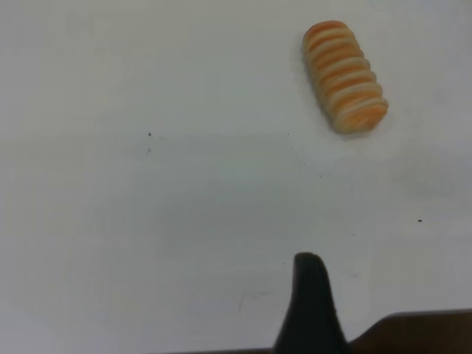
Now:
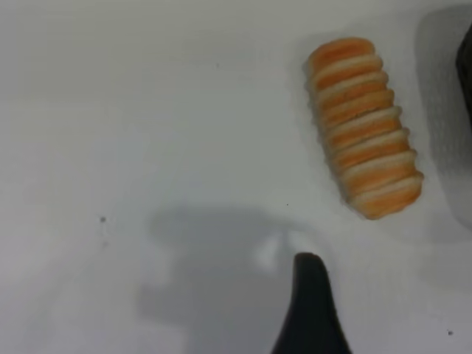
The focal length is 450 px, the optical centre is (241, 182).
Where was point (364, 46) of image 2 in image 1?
[341, 24]
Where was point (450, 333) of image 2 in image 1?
[419, 221]
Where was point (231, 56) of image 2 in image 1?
[249, 40]
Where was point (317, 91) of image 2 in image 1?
[309, 52]
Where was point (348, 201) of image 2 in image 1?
[332, 123]
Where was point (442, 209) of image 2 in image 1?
[406, 137]
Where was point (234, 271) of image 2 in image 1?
[245, 172]
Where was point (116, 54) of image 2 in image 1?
[168, 37]
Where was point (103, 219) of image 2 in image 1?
[149, 134]
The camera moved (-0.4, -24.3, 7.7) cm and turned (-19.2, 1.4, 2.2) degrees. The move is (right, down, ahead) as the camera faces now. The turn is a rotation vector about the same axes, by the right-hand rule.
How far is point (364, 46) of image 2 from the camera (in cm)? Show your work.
In image 1: (341, 24)
Lens distortion: small
Corrected for the turn = (341, 24) rotated by (19.2, -1.4, -2.2) degrees = (338, -180)
Disparity in y = -180 - 46 = -226 px
Pixels from centre = -180 - 182 = -362 px
Depth = (focal length * move down - pixels from centre * move ahead) / disparity = (450 * (-24.3) - (-362) * 7.7) / (-226) = (-10935 - (-2787.4)) / (-226) = -8147.6 / (-226) = 36.1 cm
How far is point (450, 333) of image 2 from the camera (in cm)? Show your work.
In image 1: (419, 221)
Lens distortion: small
Corrected for the turn = (419, 221) rotated by (19.2, -1.4, -2.2) degrees = (410, 61)
Disparity in y = 61 - 333 = -272 px
Pixels from centre = 61 - 182 = -121 px
Depth = (focal length * move down - pixels from centre * move ahead) / disparity = (450 * (-24.3) - (-121) * 7.7) / (-272) = (-10935 - (-931.7)) / (-272) = -10003.3 / (-272) = 36.8 cm
